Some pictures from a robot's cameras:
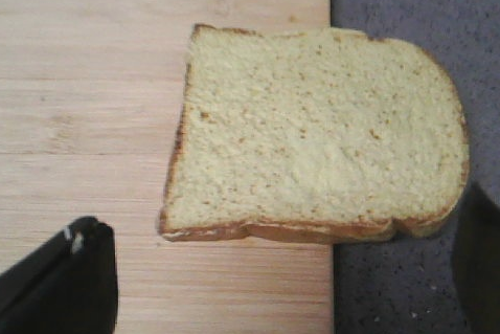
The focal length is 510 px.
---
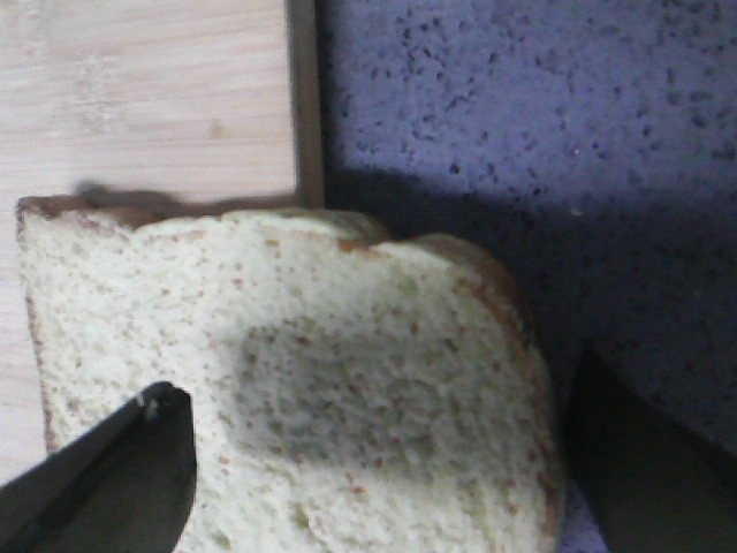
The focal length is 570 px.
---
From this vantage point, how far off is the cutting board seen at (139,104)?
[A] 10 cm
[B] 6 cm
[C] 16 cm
C
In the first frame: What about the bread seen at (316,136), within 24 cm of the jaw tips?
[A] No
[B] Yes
B
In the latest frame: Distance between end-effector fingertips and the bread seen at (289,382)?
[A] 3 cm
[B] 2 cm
A
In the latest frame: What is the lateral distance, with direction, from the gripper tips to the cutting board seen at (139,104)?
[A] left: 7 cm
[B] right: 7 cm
A
